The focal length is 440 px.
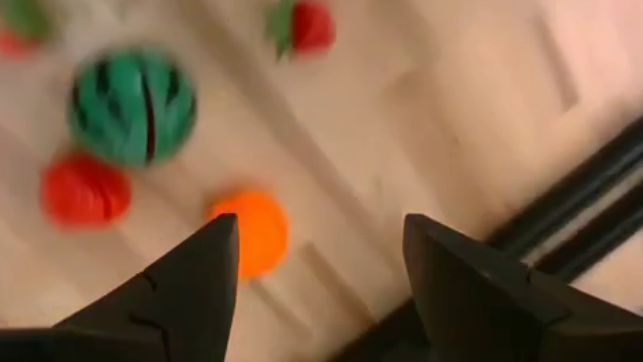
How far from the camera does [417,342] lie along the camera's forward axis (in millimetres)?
314

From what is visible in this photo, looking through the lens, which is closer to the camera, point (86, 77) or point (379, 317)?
point (86, 77)

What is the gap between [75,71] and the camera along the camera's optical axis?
23.1cm

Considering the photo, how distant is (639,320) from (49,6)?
262 mm

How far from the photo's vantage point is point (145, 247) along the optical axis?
0.280m

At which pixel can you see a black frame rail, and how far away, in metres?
[621,159], 0.355 metres

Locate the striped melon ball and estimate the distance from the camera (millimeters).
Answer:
(133, 104), 194 millimeters

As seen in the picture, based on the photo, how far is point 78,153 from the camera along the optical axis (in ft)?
0.749

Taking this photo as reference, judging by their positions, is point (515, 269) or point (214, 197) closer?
point (515, 269)

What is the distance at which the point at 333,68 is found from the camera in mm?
274

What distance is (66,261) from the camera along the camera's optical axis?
0.268 m

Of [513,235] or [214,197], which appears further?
[513,235]

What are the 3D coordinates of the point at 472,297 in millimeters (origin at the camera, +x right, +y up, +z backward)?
(26, -20, -79)

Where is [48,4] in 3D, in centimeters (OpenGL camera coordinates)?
(-14.2, 9.1, -21.6)

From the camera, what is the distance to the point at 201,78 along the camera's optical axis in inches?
9.94

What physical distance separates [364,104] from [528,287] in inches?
8.90

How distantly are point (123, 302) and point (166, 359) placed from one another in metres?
0.011

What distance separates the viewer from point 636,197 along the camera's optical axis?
0.377m

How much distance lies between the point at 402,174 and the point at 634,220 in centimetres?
20.6
